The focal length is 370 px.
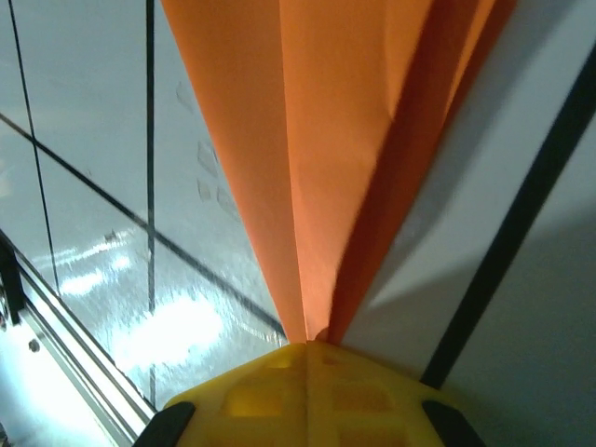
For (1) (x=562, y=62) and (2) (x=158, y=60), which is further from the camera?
(2) (x=158, y=60)

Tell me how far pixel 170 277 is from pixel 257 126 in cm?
7.1

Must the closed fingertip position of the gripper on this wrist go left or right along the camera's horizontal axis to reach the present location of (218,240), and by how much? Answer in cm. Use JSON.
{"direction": "left", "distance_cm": 2.5}

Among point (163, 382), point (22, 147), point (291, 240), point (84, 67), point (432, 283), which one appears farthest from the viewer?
point (22, 147)

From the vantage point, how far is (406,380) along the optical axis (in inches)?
2.77

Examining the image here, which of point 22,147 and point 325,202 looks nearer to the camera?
point 325,202

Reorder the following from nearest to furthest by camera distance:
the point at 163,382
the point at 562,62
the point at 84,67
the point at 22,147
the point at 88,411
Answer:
the point at 562,62 < the point at 84,67 < the point at 163,382 < the point at 22,147 < the point at 88,411

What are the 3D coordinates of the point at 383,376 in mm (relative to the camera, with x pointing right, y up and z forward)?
(17, -29, 72)

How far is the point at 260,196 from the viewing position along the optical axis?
0.303ft

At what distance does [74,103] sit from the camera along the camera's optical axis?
0.14 metres

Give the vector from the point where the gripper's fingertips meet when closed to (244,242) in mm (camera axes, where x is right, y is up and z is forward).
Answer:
(-17, 30, 7)

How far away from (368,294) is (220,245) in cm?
4.8

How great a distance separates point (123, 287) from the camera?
160 millimetres

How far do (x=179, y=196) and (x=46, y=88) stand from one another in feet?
0.30

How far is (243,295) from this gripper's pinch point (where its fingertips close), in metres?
0.03

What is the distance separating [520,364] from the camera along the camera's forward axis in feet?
0.21

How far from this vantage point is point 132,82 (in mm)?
111

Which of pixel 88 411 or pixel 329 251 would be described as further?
pixel 88 411

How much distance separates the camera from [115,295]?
168 mm

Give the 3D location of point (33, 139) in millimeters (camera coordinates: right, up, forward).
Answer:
(-128, 43, 177)

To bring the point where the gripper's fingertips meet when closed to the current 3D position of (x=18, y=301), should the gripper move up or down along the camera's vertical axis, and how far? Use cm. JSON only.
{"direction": "down", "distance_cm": 2.4}

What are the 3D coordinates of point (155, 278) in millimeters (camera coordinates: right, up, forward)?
(-54, -20, 139)

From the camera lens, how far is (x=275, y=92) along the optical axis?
8.1 cm

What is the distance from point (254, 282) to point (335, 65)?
6.0cm

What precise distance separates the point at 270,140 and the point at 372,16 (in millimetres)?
34

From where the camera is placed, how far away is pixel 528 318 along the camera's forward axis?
0.06 m
